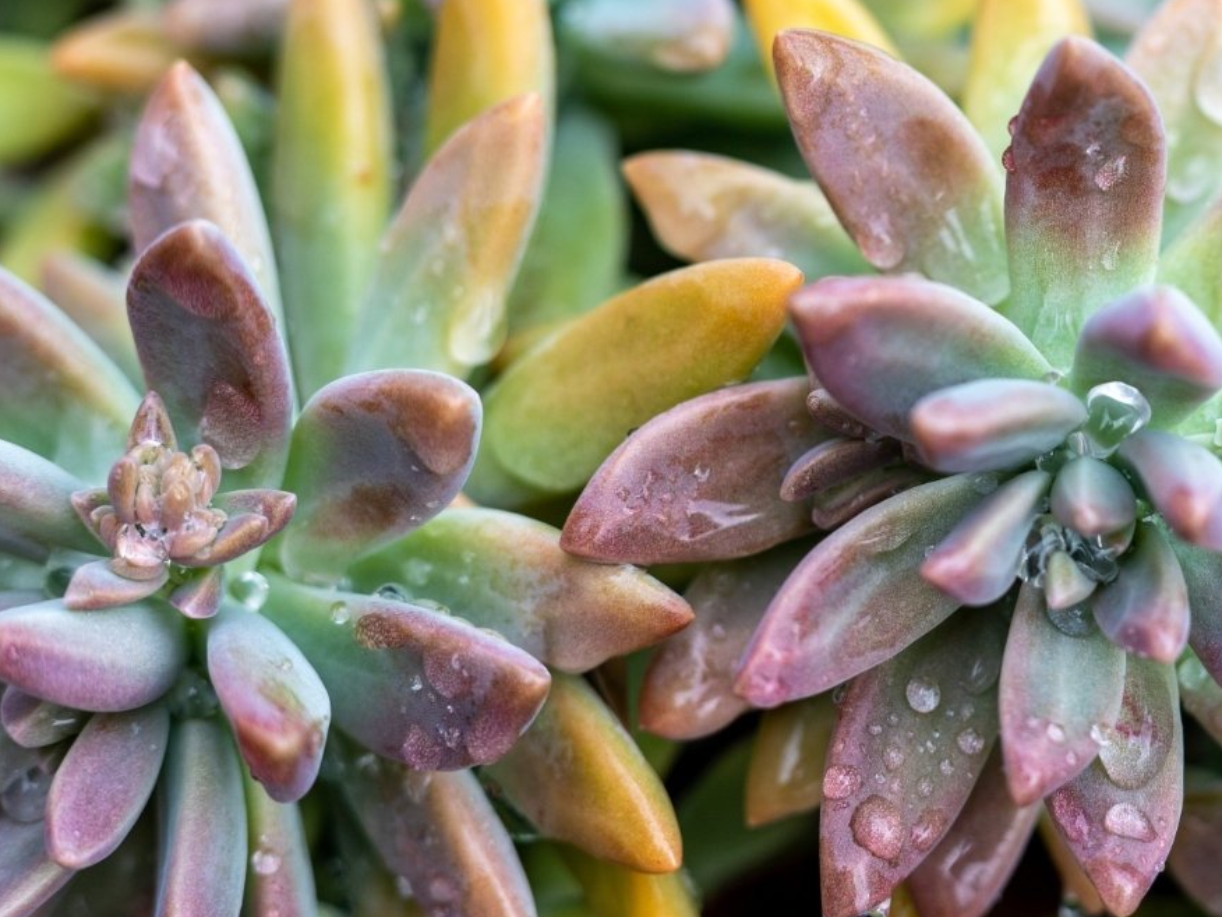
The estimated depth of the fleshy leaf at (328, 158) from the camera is 0.241 m.
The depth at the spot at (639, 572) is 0.215 m.
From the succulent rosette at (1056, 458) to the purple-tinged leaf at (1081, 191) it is 0.021 m.
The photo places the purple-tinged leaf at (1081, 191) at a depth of 0.212 m.
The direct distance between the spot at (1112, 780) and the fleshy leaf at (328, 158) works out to 0.092 m.
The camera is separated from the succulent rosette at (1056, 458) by 0.211 m.
